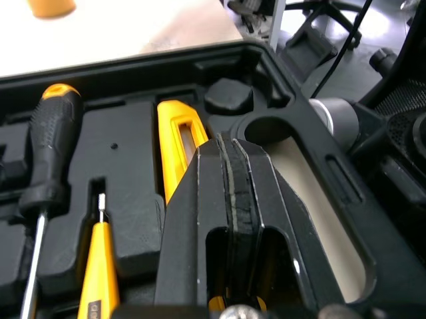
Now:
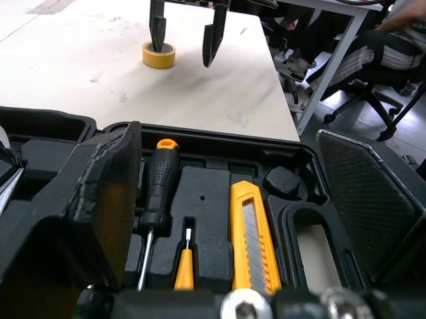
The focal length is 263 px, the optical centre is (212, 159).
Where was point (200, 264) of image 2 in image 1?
[116, 239]
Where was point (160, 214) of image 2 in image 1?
[49, 186]
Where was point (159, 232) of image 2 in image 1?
[53, 211]
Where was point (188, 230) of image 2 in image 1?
[102, 195]
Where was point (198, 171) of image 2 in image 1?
[105, 113]
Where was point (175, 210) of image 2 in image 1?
[75, 174]
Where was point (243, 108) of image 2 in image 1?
[172, 31]
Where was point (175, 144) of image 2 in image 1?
[70, 89]
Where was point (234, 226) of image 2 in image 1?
[166, 171]
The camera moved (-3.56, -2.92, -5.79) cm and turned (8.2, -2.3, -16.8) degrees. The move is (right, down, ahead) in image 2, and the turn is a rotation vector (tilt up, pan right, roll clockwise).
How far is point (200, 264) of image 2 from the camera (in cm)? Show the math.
Same point in image 1: (116, 239)
Lens distortion: small
Corrected for the turn = (116, 239) rotated by (-8.2, 2.3, 16.8) degrees = (98, 249)
Parallax in x = 98 - 200 = -102 px
Pixels from centre = 98 - 212 = -114 px
Depth = (focal length * move right - pixels from centre * move ahead) / parallax = (263 * (-3.56) - (-114) * (-5.79)) / (-102) = (-936.28 - 660.06) / (-102) = -1596.34 / (-102) = 15.7 cm
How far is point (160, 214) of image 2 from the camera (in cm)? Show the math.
Same point in image 1: (49, 186)
Lens distortion: small
Corrected for the turn = (49, 186) rotated by (-8.2, 2.3, 16.8) degrees = (55, 176)
Parallax in x = 55 - 160 = -105 px
Pixels from centre = 55 - 212 = -157 px
Depth = (focal length * move right - pixels from centre * move ahead) / parallax = (263 * (-3.56) - (-157) * (-5.79)) / (-105) = (-936.28 - 909.03) / (-105) = -1845.31 / (-105) = 17.6 cm
